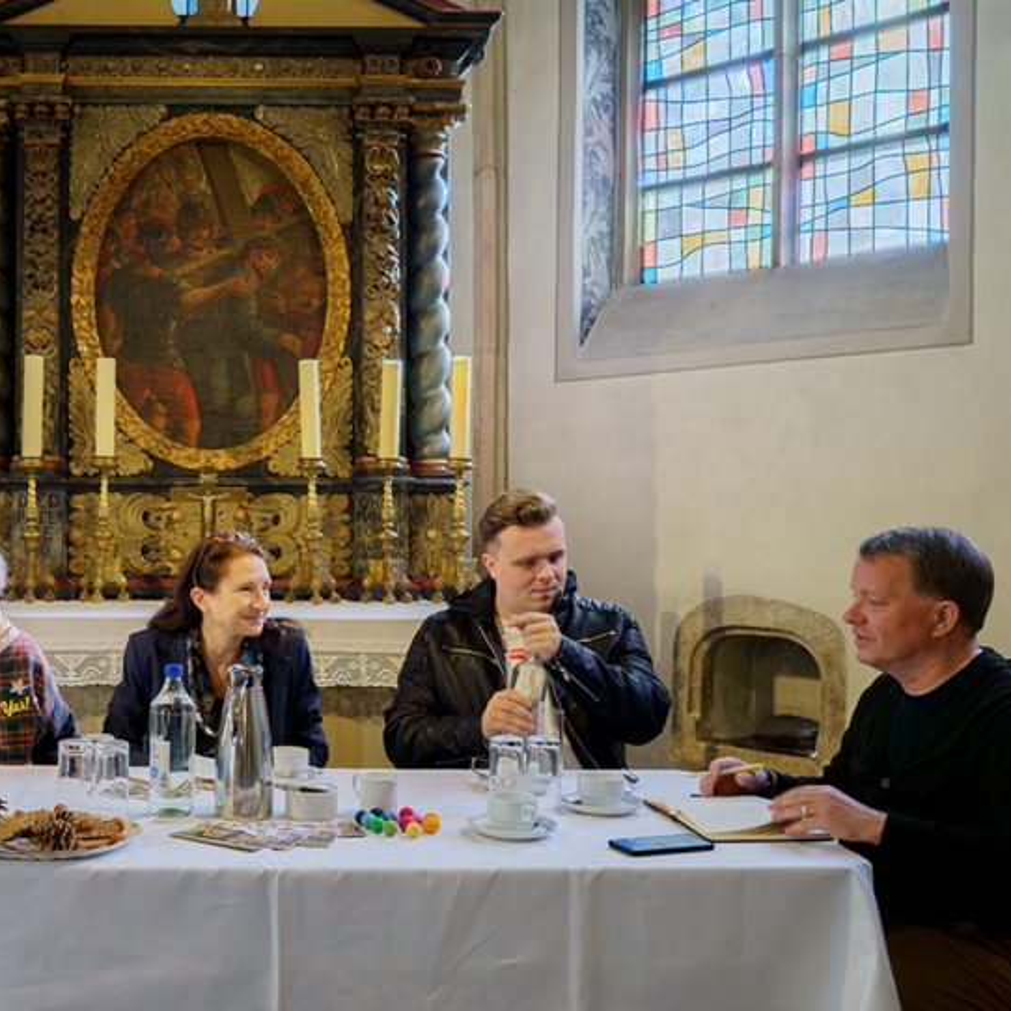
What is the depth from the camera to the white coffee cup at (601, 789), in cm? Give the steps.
Opposite edges: (576, 788), (625, 788)
Actual span across the line of sight ≈ 9.8 cm
Apparent span = 625 − 576 = 49 px
Focal length ≈ 1420 px
Distance = focal length × actual span ÷ apparent span = 1420 × 9.8 ÷ 49 = 284.0 cm
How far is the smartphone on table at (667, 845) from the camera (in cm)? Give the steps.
Opposite edges: (611, 849), (712, 842)
Actual span across the line of sight ≈ 18.3 cm
Apparent span = √((712 − 611)² + (849 − 842)²) = 101 px
Distance = focal length × actual span ÷ apparent span = 1420 × 18.3 ÷ 101 = 257.3 cm
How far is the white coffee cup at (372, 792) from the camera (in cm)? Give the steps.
Opposite edges: (353, 789), (397, 789)
Actual span across the line of sight ≈ 8.7 cm
Apparent span = 397 − 353 = 44 px
Distance = focal length × actual span ÷ apparent span = 1420 × 8.7 ÷ 44 = 280.8 cm
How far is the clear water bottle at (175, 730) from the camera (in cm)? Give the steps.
Opposite edges: (172, 662), (172, 816)
Actual span across the line of sight ≈ 32.0 cm
Apparent span = 816 − 662 = 154 px
Distance = focal length × actual span ÷ apparent span = 1420 × 32.0 ÷ 154 = 295.1 cm
